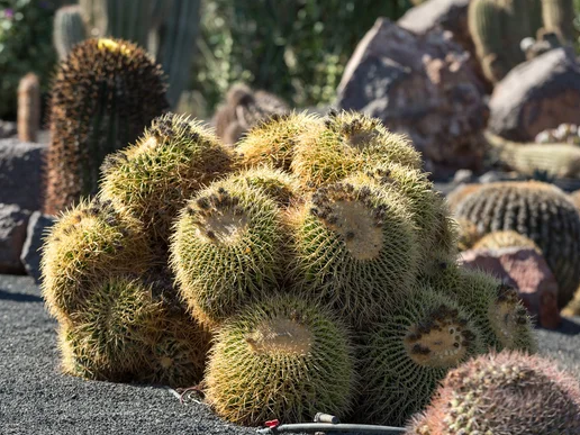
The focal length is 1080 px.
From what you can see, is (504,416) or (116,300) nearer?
(504,416)

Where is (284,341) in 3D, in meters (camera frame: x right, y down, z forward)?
(-0.02, 0.41, 3.58)

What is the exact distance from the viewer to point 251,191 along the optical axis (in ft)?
12.5

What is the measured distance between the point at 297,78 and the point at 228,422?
16.3 m

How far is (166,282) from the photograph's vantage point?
4.09m

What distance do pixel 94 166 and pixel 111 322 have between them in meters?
2.70

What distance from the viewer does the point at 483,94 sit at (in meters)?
14.1

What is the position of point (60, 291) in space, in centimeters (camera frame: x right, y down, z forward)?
(-87, 28, 409)

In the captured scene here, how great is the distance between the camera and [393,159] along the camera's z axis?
13.9 ft

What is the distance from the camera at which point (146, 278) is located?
4.11 m

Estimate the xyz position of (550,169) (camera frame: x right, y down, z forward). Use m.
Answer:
(2.80, -0.52, 11.64)

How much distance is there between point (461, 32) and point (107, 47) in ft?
32.0

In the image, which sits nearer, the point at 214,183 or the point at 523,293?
the point at 214,183

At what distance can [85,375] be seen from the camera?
4102 millimetres

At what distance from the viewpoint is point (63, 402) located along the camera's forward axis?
147 inches

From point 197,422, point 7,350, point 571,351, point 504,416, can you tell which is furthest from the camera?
point 571,351

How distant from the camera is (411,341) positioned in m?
3.75

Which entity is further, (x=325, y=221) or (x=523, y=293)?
(x=523, y=293)

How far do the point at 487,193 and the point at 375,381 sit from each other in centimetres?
408

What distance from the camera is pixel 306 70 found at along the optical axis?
19588 mm

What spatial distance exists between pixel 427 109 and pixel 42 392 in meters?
8.25

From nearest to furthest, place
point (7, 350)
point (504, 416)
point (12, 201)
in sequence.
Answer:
point (504, 416), point (7, 350), point (12, 201)

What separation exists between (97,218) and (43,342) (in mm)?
904
